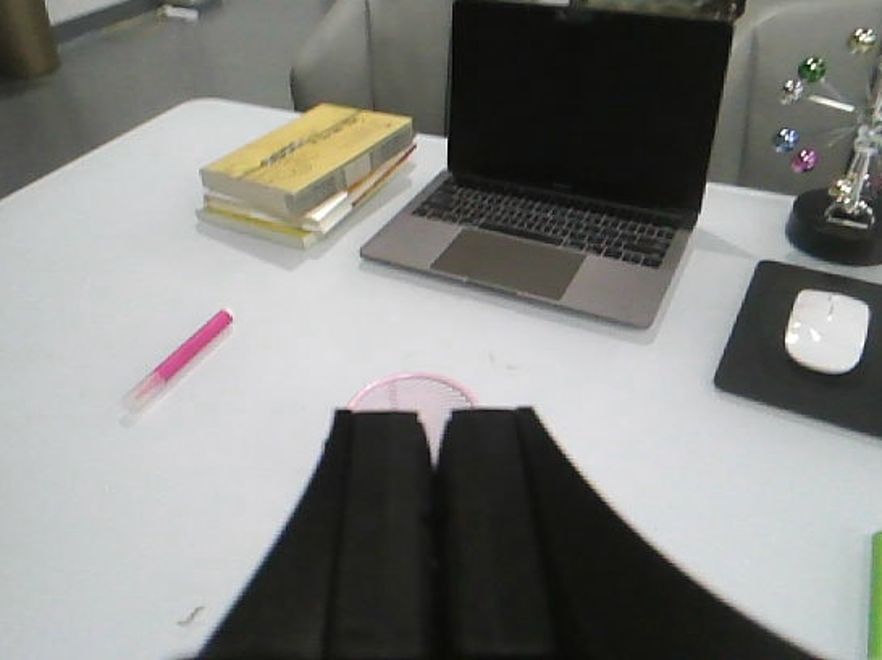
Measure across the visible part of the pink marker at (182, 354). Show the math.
Real size ≈ 12.5 cm
Edges: (127, 411), (227, 310)
Apparent size = √((227 - 127)² + (411 - 310)²) = 142 px
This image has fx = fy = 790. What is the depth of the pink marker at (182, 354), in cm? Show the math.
Distance = focal length · real size / apparent size = 790 · 12.5 / 142 = 69.5 cm
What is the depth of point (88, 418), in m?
0.654
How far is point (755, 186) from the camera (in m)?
1.055
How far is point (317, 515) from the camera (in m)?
0.089
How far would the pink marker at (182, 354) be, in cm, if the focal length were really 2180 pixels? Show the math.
Distance = focal length · real size / apparent size = 2180 · 12.5 / 142 = 191.9 cm
